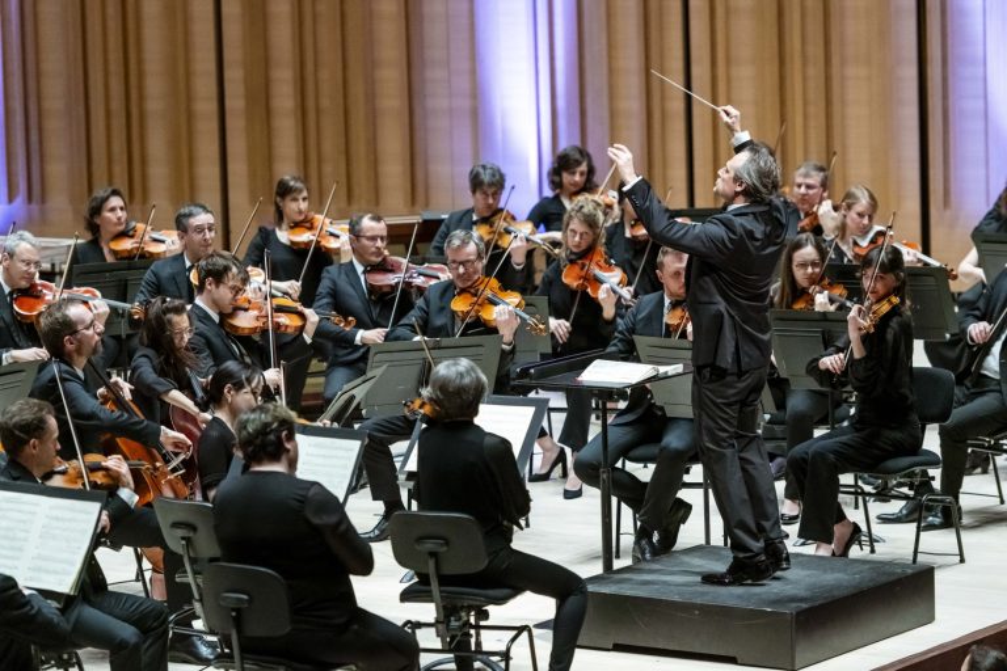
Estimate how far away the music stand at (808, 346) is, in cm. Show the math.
Opposite edges: (808, 311), (808, 390)
True size ≈ 30.8 cm
Size in the image = 390 - 311 = 79 px
Focal length ≈ 3420 px
Depth = focal length * true size / size in the image = 3420 * 30.8 / 79 = 1333.4 cm
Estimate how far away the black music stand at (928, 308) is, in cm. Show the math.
Opposite edges: (925, 266), (938, 341)
True size ≈ 31.8 cm
Size in the image = sqrt((938 - 925)^2 + (341 - 266)^2) = 76 px
Depth = focal length * true size / size in the image = 3420 * 31.8 / 76 = 1431.0 cm
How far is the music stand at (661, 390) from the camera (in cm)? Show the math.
Opposite edges: (668, 337), (669, 417)
True size ≈ 29.0 cm
Size in the image = sqrt((669 - 668)^2 + (417 - 337)^2) = 80 px
Depth = focal length * true size / size in the image = 3420 * 29.0 / 80 = 1239.8 cm
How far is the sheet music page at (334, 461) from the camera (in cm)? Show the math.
Opposite edges: (340, 432), (340, 502)
True size ≈ 20.5 cm
Size in the image = 502 - 432 = 70 px
Depth = focal length * true size / size in the image = 3420 * 20.5 / 70 = 1001.6 cm
